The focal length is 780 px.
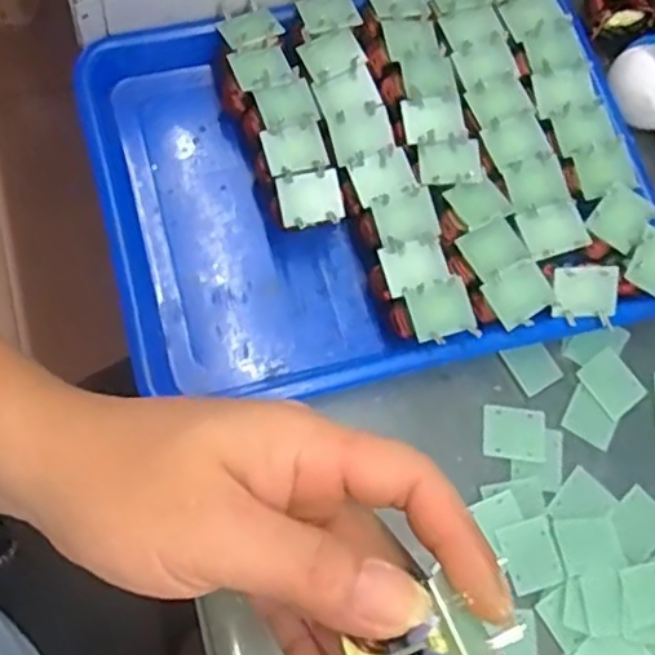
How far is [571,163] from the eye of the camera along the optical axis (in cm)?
48.8

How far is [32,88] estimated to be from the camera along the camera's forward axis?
1.351m

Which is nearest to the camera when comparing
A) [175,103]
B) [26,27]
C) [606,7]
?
[175,103]

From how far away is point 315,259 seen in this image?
0.484 meters

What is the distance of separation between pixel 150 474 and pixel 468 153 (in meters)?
0.308

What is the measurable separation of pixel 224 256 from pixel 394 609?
0.277m

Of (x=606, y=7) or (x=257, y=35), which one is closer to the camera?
(x=257, y=35)

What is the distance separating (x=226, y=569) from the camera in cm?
23.2

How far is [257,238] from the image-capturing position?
18.91 inches

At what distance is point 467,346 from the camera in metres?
0.452

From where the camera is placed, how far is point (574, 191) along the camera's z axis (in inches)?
19.30

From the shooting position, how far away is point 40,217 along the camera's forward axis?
149.6 cm

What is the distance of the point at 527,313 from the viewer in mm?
455

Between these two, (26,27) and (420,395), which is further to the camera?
(26,27)

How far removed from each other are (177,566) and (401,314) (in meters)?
0.251

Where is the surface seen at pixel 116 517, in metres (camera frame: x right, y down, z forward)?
(-0.065, 0.057, 0.237)

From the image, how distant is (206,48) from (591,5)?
26.9 centimetres

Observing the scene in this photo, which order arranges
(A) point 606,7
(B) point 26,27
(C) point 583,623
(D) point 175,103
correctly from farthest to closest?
1. (B) point 26,27
2. (A) point 606,7
3. (D) point 175,103
4. (C) point 583,623

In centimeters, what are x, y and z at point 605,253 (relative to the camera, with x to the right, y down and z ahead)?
(16.4, -4.6, 49.0)

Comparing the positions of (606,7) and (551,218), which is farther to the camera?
(606,7)

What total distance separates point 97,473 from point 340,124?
0.955 feet

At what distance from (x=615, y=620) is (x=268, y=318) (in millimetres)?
245

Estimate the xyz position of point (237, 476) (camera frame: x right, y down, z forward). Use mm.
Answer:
(-28, 45, 243)
